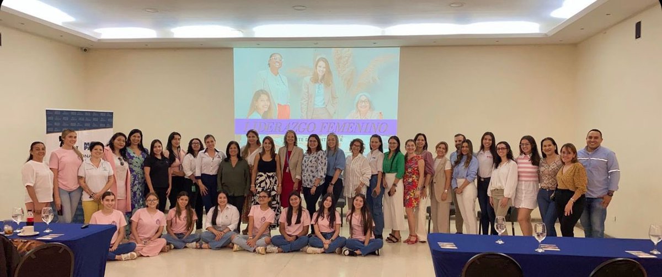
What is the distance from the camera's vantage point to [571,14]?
6793 mm

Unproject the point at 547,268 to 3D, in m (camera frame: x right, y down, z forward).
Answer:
(1.31, 0.79, 3.12)

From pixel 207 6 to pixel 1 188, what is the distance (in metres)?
3.77

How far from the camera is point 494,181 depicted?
5.59m

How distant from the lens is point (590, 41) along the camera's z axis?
753cm

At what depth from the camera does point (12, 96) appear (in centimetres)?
724

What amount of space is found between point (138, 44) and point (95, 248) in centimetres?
546

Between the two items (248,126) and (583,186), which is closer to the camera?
(583,186)

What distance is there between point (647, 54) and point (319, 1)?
12.5 ft

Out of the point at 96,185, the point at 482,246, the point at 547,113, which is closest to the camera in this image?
the point at 482,246

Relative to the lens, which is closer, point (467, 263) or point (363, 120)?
point (467, 263)

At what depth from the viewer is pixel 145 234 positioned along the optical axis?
5.71m

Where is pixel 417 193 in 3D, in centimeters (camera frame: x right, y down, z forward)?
(106, 68, 631)

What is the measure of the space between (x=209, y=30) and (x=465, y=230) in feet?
16.3

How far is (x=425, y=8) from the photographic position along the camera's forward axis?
6.59 meters

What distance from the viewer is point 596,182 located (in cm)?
509

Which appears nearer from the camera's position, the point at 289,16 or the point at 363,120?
the point at 289,16

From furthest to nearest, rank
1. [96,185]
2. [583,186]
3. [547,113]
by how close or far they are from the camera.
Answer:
1. [547,113]
2. [96,185]
3. [583,186]

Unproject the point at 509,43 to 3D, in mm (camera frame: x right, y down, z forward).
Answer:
(2823, -1497, 8156)

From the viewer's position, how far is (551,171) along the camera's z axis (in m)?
5.19

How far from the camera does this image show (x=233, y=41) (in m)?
8.23

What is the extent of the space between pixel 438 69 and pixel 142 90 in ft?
16.8

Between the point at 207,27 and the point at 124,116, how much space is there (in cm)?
238
